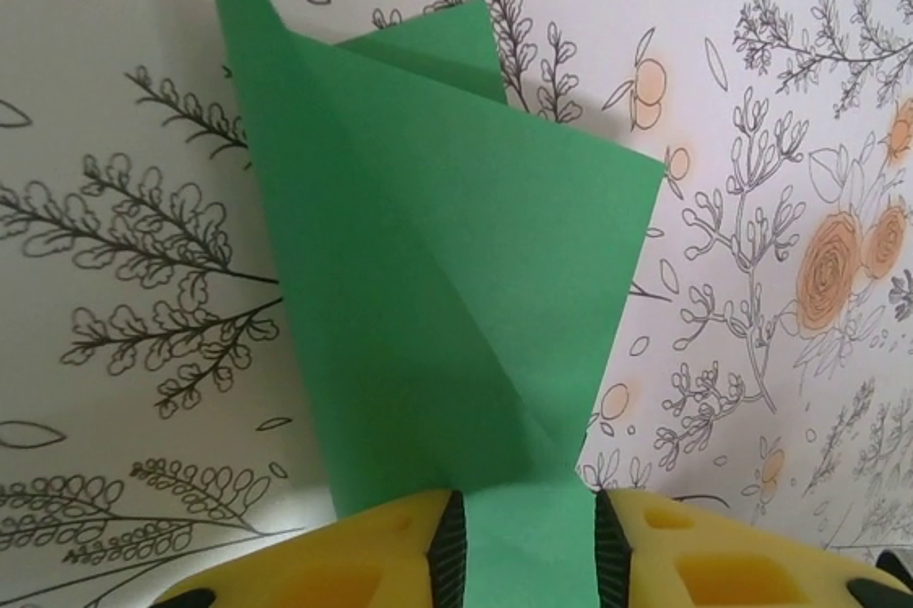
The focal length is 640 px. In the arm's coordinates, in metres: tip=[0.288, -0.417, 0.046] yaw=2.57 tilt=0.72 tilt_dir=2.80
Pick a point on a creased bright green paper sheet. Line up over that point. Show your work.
Creased bright green paper sheet: pixel (457, 234)
Going straight down, the gripper lands at: (468, 470)
Error right in the picture ≈ 0.003 m
Error up in the picture ≈ 0.039 m
Picture right, in the arm's axes = (cos(yaw), sin(yaw)) = (cos(2.57), sin(2.57)) = (-0.841, 0.541)
Picture up, in the arm's axes = (-sin(yaw), cos(yaw)) = (-0.541, -0.841)
Move = error right × picture right + error up × picture up = 0.003 × (-0.841, 0.541) + 0.039 × (-0.541, -0.841) = (-0.024, -0.031) m
Goal = tip + move = (0.288, -0.417) + (-0.024, -0.031) = (0.264, -0.448) m
Distance to move = √((-0.024)² + (-0.031)²) = 0.039 m
Lined up before the move (within 0.02 m)? 0.039 ≥ 0.02, so no
